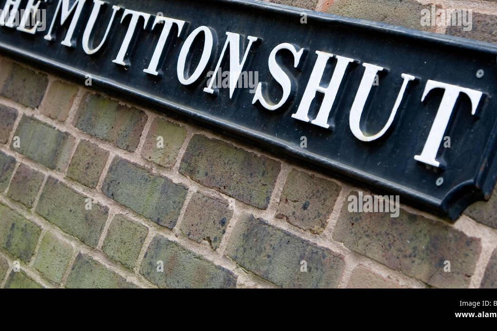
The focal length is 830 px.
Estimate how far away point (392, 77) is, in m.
1.131
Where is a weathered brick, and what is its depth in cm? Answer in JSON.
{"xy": [411, 245], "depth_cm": 110.6}
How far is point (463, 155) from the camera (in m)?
1.064
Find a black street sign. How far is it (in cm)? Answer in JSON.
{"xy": [271, 76], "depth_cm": 122.8}
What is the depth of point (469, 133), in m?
1.067
